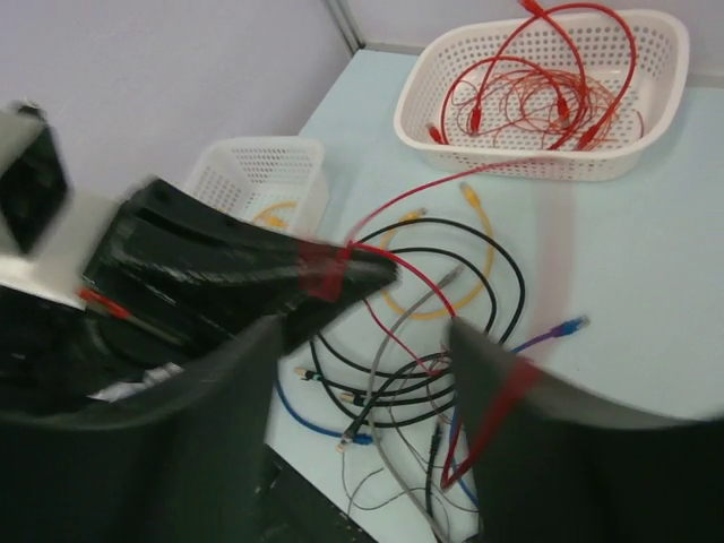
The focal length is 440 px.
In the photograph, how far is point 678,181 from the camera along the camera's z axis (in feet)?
1.763

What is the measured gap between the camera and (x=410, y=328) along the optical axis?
0.596 m

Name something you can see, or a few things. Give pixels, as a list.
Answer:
- red cable (436,285)

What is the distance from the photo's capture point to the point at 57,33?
1.860 feet

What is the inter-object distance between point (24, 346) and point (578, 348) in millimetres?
503

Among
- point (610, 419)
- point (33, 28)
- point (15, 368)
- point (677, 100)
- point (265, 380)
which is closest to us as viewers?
point (610, 419)

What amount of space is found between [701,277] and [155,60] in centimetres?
78.8

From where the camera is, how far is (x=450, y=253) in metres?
0.607

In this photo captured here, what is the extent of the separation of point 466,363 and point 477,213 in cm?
54.3

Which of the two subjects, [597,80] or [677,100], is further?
[597,80]

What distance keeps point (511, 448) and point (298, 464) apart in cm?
55.7

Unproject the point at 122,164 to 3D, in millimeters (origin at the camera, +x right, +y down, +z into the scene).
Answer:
(-384, -173, 689)

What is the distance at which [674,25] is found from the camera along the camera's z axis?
53.1 centimetres

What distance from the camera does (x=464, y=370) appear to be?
0.383ft

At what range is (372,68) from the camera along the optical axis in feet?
2.824

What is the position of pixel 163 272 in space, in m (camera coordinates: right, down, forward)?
(-0.084, -0.001, 0.181)

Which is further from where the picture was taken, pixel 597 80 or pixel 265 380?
pixel 597 80

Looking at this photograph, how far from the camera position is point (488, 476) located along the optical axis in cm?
9.4
